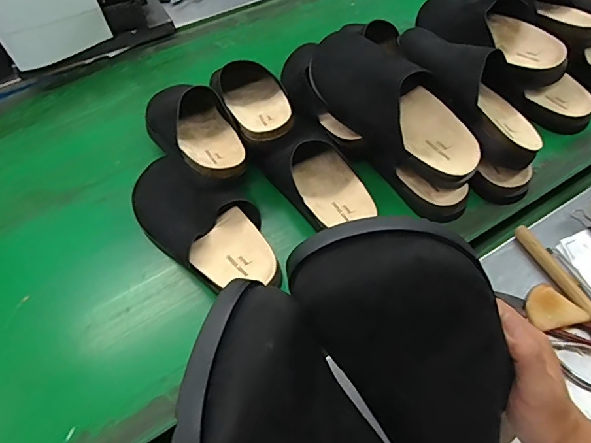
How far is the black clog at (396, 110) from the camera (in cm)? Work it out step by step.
Edge pixels: (311, 60), (480, 155)
Real span: about 26.1 cm
Span in pixels = sqrt((480 - 311)^2 + (155 - 60)^2) = 194 px
Focal length: about 440 px
Depth = focal length * real span / span in pixels = 440 * 26.1 / 194 = 59.2 cm
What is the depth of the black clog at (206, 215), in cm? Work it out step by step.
Edge pixels: (139, 177), (281, 283)
Real span: about 22.9 cm
Span in pixels = sqrt((281 - 139)^2 + (283 - 177)^2) = 177 px
Depth = focal length * real span / span in pixels = 440 * 22.9 / 177 = 56.9 cm
